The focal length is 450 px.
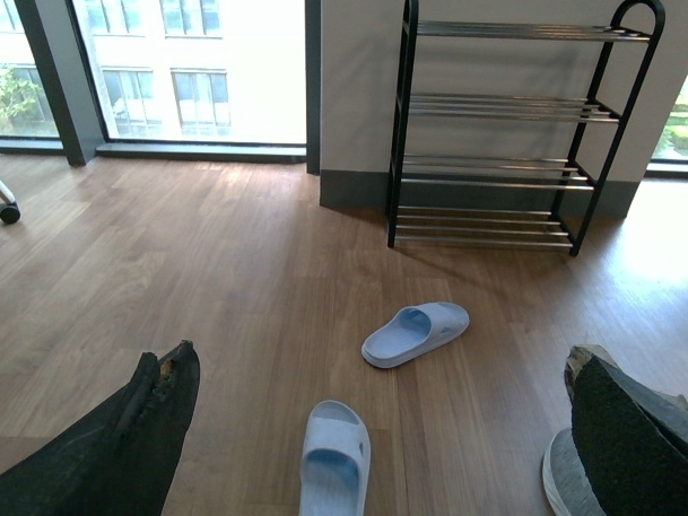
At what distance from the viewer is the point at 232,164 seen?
5.334 feet

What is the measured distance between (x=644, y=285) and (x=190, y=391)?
3.947ft

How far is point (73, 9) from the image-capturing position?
147.3 cm

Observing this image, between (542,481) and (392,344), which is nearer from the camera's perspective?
(542,481)

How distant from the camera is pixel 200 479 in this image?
0.63m

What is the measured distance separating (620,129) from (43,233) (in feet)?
4.62

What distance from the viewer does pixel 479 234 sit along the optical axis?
4.086ft

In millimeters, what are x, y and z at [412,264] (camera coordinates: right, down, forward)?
(166, 16, 1095)

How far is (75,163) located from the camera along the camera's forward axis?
1.61m

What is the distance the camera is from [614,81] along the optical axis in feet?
3.78

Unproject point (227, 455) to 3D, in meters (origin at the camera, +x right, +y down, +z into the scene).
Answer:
(-0.173, 0.293, 0.661)

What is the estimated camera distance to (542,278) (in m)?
1.06

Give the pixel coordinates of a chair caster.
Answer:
[9, 211]

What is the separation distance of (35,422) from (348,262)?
0.69 metres

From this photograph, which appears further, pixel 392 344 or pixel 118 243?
pixel 118 243

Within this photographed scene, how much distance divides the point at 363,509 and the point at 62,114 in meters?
1.60

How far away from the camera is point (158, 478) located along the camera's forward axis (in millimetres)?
81

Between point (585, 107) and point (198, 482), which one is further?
point (585, 107)
